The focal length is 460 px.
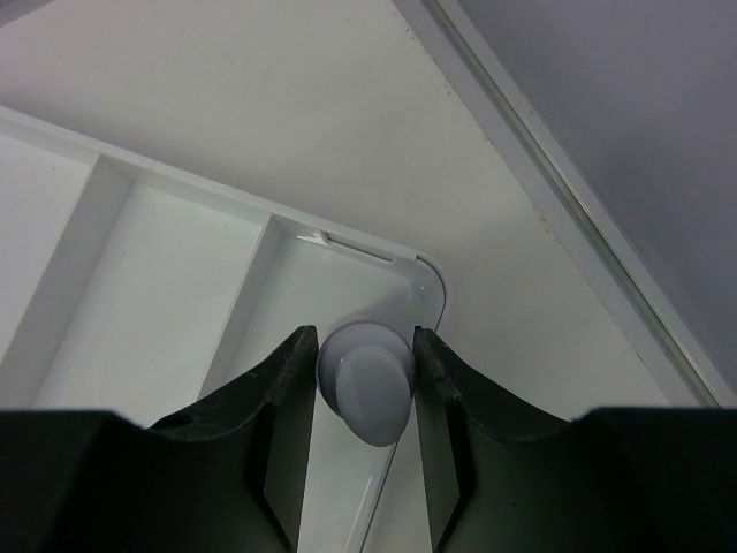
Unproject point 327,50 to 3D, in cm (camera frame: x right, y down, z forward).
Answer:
(-2.0, -12.0, 24.1)

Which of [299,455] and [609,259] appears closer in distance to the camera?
[299,455]

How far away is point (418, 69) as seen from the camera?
24.0cm

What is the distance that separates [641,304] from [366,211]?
14.9cm

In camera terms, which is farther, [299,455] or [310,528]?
[310,528]

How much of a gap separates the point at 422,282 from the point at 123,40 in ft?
0.67

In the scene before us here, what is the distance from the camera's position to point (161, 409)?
207 millimetres

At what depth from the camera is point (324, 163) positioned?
0.23 meters

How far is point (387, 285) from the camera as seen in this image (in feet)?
0.71

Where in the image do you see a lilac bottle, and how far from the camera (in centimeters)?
(366, 383), 11.9 centimeters

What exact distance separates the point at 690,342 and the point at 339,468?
18.7 cm

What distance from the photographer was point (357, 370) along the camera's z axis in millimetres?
119

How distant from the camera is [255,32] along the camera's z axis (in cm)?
24.3

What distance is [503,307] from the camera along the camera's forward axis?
221 millimetres

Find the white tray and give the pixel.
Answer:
(344, 248)

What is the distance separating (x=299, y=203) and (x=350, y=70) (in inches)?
3.05

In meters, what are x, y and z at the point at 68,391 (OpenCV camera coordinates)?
(-0.137, 0.054, 0.207)

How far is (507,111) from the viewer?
24.6 cm
